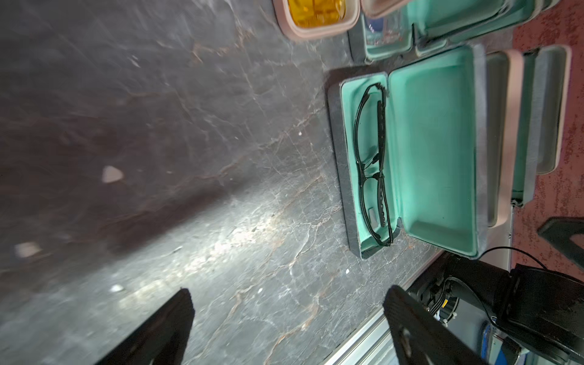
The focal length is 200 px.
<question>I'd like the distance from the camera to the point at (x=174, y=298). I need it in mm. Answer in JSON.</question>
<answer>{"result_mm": 85}</answer>
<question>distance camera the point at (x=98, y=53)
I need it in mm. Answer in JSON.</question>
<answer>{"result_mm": 105}</answer>
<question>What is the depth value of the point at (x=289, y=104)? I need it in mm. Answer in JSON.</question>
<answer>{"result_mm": 163}</answer>
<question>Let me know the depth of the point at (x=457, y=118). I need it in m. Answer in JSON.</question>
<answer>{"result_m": 0.163}</answer>
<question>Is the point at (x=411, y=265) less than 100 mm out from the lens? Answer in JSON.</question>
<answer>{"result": false}</answer>
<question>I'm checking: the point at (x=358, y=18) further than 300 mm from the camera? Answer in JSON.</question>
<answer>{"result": false}</answer>
